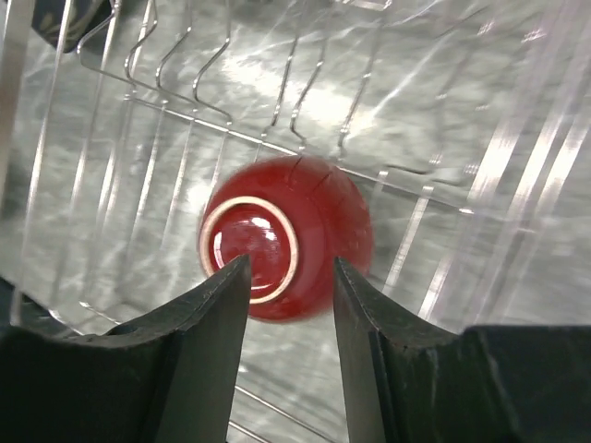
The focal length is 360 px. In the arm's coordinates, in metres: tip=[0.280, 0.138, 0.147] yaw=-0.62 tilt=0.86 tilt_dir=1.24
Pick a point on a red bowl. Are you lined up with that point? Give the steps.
Red bowl: at (292, 211)
Spot straight below the gripper: (317, 251)
Error right in the image ≈ -0.013 m
Error up in the image ≈ 0.020 m
Image right, in the arm's axes = (cos(yaw), sin(yaw)) = (cos(-0.62), sin(-0.62)) = (0.814, -0.581)
Image up, in the arm's axes = (-sin(yaw), cos(yaw)) = (0.581, 0.814)
Move = error right × image right + error up × image up = -0.013 × (0.814, -0.581) + 0.020 × (0.581, 0.814) = (0.001, 0.024) m
Goal = tip + move = (0.280, 0.138) + (0.001, 0.024) = (0.281, 0.162) m
Length of the move = √(0.001² + 0.024²) = 0.024 m
Lined up (within 0.02 m)? 0.024 ≥ 0.02, so no
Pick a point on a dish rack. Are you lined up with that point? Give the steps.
Dish rack: at (450, 105)
Spot straight below the gripper: (317, 251)
Error right in the image ≈ 0.068 m
Error up in the image ≈ 0.091 m
Image right, in the arm's axes = (cos(yaw), sin(yaw)) = (cos(-0.62), sin(-0.62)) = (0.814, -0.581)
Image up, in the arm's axes = (-sin(yaw), cos(yaw)) = (0.581, 0.814)
Move = error right × image right + error up × image up = 0.068 × (0.814, -0.581) + 0.091 × (0.581, 0.814) = (0.108, 0.035) m
Goal = tip + move = (0.280, 0.138) + (0.108, 0.035) = (0.388, 0.173) m
Length of the move = √(0.108² + 0.035²) = 0.114 m
Lined up (within 0.02 m)? 0.114 ≥ 0.02, so no
